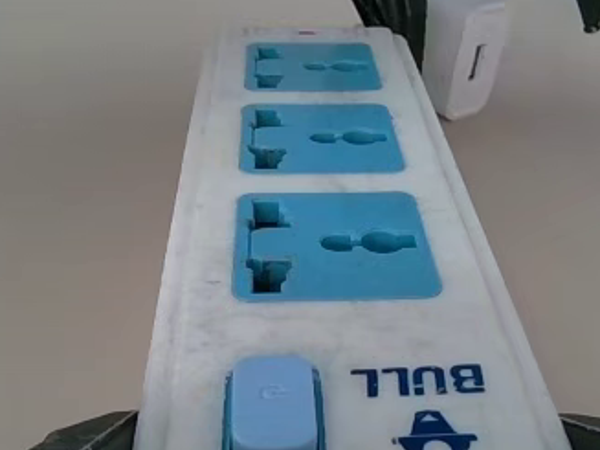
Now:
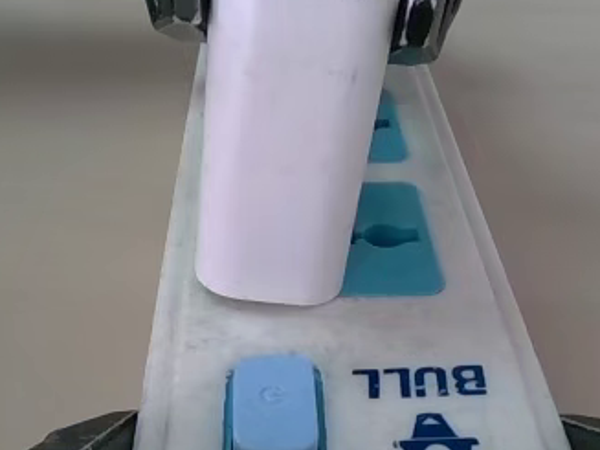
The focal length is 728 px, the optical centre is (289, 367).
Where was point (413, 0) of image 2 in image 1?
moved
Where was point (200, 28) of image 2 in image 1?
moved
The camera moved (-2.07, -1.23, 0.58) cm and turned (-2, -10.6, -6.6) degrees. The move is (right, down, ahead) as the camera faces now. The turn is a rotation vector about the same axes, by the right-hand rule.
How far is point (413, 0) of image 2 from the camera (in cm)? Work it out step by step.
In image 1: it moved, so can't triangulate
Depth by eye: about 8.3 cm
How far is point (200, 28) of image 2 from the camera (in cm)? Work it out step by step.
In image 1: it moved, so can't triangulate
Depth by eye: about 8.6 cm
